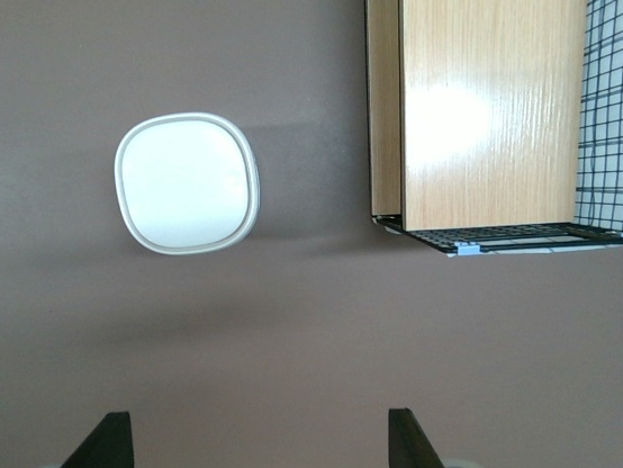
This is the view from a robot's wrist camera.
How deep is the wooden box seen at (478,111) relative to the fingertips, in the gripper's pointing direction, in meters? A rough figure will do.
0.24 meters in the pointing direction.
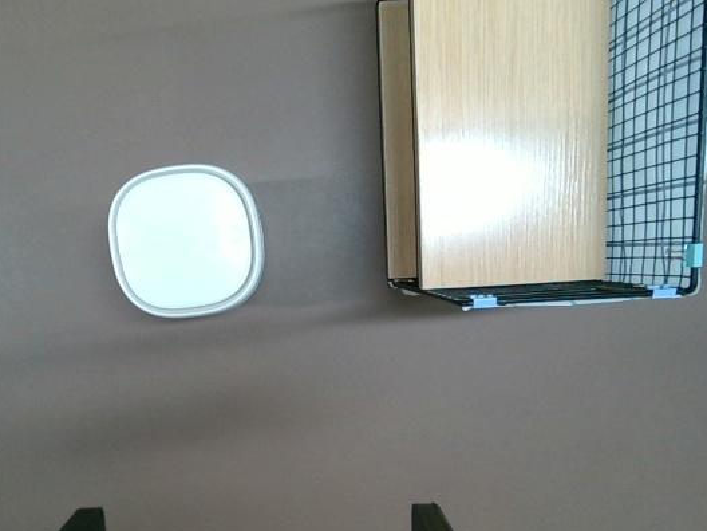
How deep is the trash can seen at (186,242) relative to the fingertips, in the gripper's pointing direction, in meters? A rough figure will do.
0.30 meters in the pointing direction.
